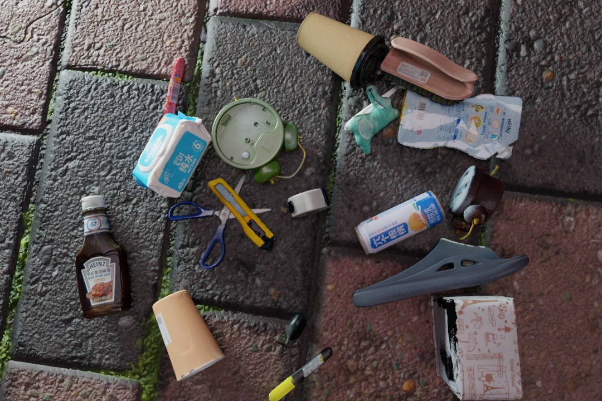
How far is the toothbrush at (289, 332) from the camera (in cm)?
71.6
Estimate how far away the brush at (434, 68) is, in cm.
79.5
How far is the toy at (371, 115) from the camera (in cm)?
83.4
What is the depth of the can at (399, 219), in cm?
80.5
